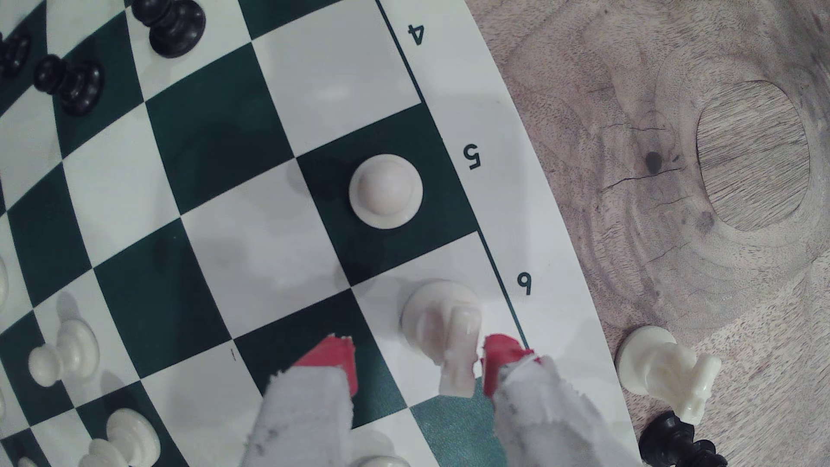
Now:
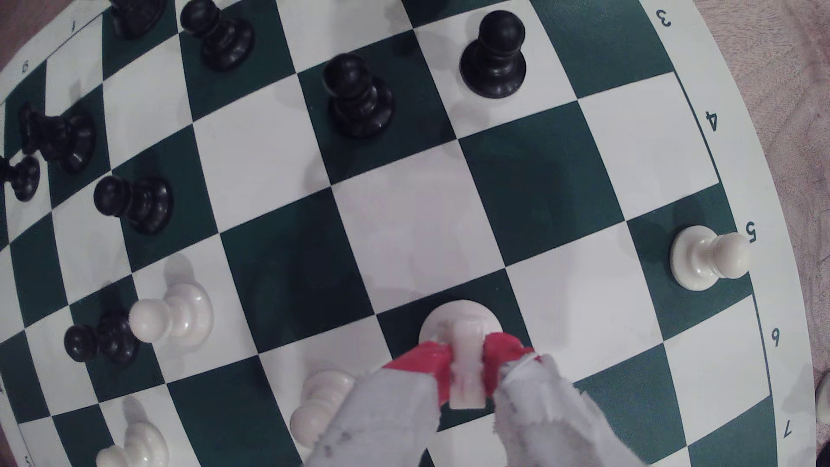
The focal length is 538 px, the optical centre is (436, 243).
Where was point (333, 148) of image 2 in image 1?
[66, 127]
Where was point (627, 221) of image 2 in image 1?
[296, 157]
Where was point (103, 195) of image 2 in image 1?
out of view
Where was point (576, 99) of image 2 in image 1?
[250, 40]
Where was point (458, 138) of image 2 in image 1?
[145, 100]
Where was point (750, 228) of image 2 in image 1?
[470, 152]
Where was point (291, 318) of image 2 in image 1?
[47, 275]
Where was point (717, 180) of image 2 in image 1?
[419, 101]
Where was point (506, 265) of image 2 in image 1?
[182, 213]
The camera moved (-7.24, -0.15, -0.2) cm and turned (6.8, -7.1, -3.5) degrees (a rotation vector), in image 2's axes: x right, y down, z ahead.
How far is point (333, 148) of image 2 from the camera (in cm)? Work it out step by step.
Same point in image 1: (66, 127)
Lens distortion: too large to triangulate
Depth by eye ~ 14.7 cm
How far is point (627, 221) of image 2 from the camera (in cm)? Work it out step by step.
Same point in image 1: (296, 157)
Lens distortion: too large to triangulate
Depth by eye ~ 14.3 cm
